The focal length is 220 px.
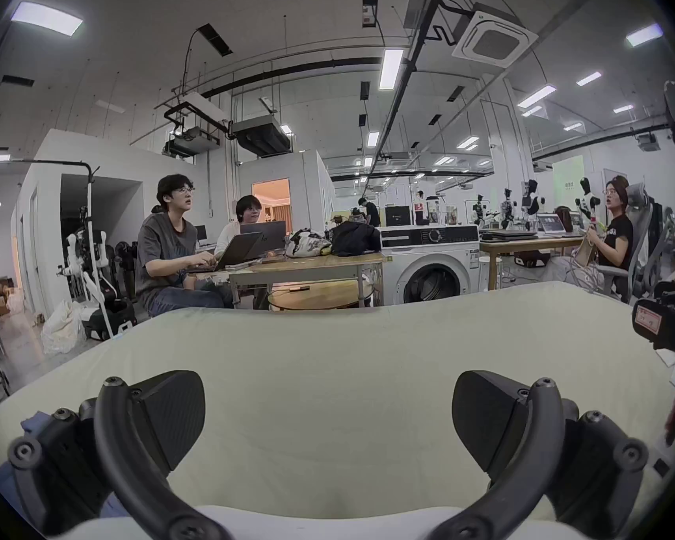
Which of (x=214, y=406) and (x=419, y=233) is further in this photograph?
(x=419, y=233)

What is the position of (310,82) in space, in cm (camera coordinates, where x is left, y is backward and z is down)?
(67.7, -472.3, -516.1)

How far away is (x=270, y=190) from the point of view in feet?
19.979

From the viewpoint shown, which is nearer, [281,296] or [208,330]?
[208,330]

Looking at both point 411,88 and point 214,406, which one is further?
point 411,88

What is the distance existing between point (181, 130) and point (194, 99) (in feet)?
5.231

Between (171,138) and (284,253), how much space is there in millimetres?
5428

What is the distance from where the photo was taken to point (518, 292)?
77.8 centimetres

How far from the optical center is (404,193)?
24.833ft

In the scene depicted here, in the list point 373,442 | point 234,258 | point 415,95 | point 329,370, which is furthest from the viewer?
point 415,95

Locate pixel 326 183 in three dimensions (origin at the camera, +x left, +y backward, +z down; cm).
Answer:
(32.8, -692.6, -281.5)

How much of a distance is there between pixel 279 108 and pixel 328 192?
10.592 ft

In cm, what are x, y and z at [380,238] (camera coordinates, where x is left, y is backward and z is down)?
(-21.7, -112.2, -16.1)

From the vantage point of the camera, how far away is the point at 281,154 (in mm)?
5558

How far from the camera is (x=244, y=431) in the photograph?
0.922ft

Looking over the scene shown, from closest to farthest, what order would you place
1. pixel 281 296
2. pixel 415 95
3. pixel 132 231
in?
pixel 281 296 < pixel 132 231 < pixel 415 95

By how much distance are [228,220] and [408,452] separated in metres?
5.995

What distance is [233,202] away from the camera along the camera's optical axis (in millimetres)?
5414

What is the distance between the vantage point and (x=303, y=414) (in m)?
0.329

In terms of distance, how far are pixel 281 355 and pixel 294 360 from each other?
0.046 m

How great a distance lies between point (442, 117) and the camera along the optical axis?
6.814 metres

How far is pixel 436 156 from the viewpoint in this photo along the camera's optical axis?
725.9 cm

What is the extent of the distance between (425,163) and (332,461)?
9.053 metres
